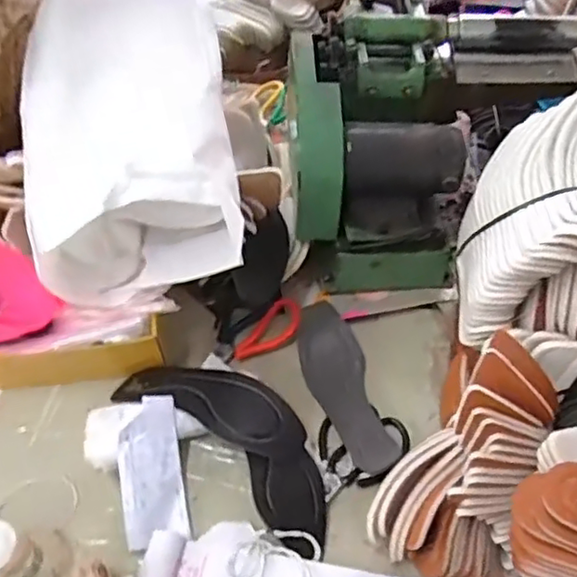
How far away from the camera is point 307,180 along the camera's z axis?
72.6cm

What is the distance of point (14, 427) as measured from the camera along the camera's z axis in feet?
2.402

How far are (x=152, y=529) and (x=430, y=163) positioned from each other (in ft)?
1.692

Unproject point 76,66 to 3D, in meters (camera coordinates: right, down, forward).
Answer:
(-0.218, -0.229, 0.664)

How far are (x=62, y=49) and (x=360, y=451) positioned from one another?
535 millimetres

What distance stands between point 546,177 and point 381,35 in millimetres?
284

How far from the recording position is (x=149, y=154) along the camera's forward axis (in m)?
0.594

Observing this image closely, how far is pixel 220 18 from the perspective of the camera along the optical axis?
1.428 m

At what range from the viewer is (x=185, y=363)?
784 millimetres

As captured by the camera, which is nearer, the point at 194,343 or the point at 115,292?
the point at 115,292

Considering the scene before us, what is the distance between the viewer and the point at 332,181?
729 millimetres

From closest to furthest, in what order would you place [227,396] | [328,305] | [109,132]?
[109,132] → [227,396] → [328,305]

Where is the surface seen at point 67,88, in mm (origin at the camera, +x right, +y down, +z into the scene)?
(-225, -204, 655)

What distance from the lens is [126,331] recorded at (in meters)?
0.709

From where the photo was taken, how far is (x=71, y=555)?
493 millimetres

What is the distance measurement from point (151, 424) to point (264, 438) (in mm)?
123

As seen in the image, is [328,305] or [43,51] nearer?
[43,51]

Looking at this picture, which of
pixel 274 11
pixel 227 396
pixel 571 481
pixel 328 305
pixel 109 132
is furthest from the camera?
pixel 274 11

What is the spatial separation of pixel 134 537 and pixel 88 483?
0.095 metres

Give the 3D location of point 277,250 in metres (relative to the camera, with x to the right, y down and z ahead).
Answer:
(-0.012, -0.047, 0.757)

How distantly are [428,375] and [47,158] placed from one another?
498 millimetres

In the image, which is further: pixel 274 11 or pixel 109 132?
pixel 274 11

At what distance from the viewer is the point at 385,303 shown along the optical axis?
0.819 metres
